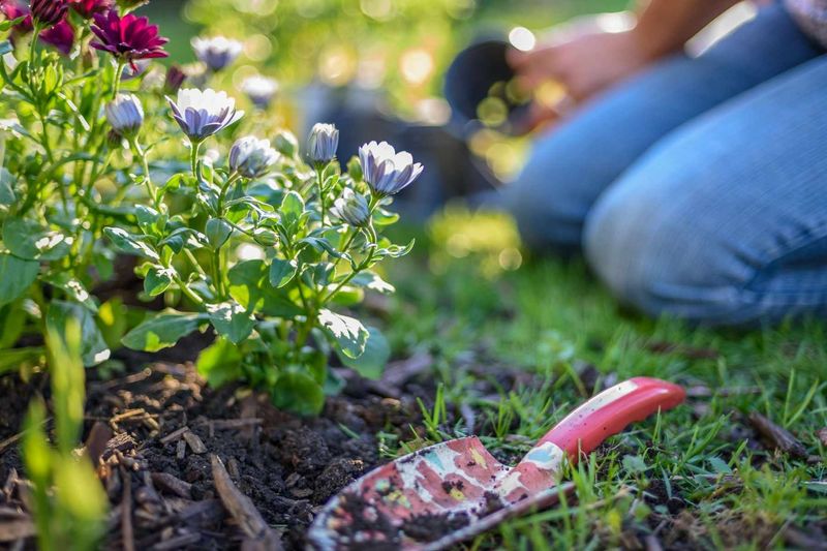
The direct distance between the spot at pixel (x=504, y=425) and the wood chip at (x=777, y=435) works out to 18.8 centimeters.
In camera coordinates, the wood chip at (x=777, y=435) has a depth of 84.5 centimeters.
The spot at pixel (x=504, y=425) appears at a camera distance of 86.2 centimeters.
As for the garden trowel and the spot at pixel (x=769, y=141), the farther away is the spot at pixel (x=769, y=141).
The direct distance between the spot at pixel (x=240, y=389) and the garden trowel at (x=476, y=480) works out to 20.4 centimeters.
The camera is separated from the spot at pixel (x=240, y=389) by 88.6 centimeters.
